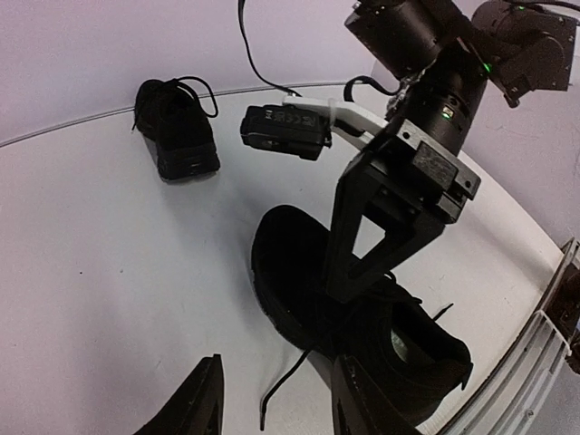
Which one is more in the foreground, the surface at column 253, row 179 or the surface at column 107, row 232?
=> Weighing the surface at column 253, row 179 against the surface at column 107, row 232 for camera distance, the nearer is the surface at column 107, row 232.
i need the depth for the surface at column 182, row 405
Measure in m.
=> The surface at column 182, row 405 is at a depth of 0.063 m.
Distance of the surface at column 128, row 18 from the lens (m)?
=> The distance from the camera to the surface at column 128, row 18 comes out to 0.462 m.
By what amount is the surface at column 282, row 11 deeper than the surface at column 68, row 340 (m)?
=> The distance from the camera to the surface at column 282, row 11 exceeds that to the surface at column 68, row 340 by 0.364 m.
How far does the camera sit from the surface at column 218, row 206 (m)?
=> Looking through the camera, the surface at column 218, row 206 is about 0.417 m away.
